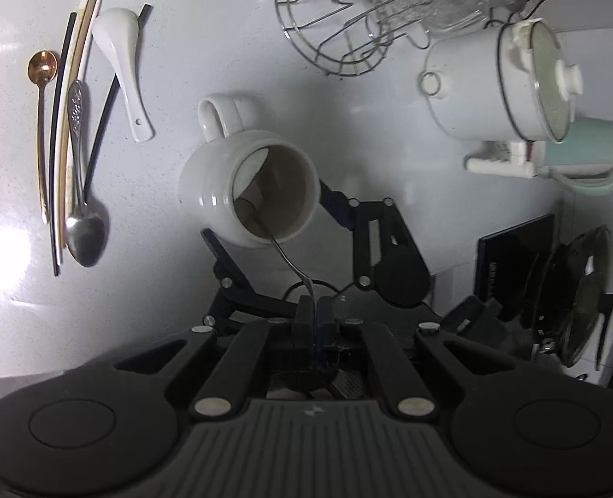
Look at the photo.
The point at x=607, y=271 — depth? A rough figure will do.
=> About 60 centimetres.
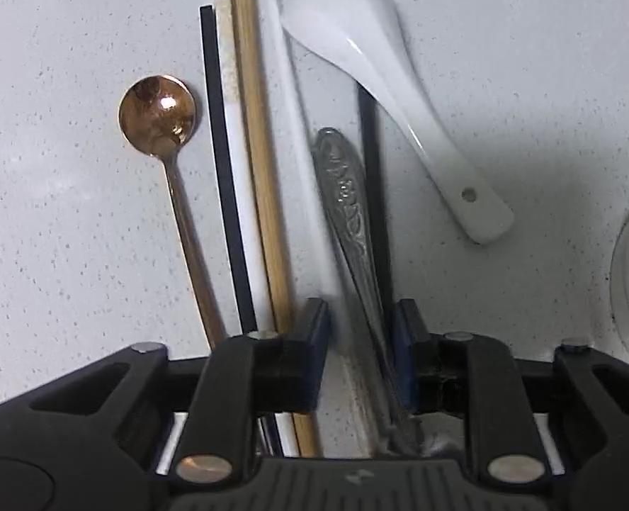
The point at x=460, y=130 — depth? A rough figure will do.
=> About 21 centimetres.
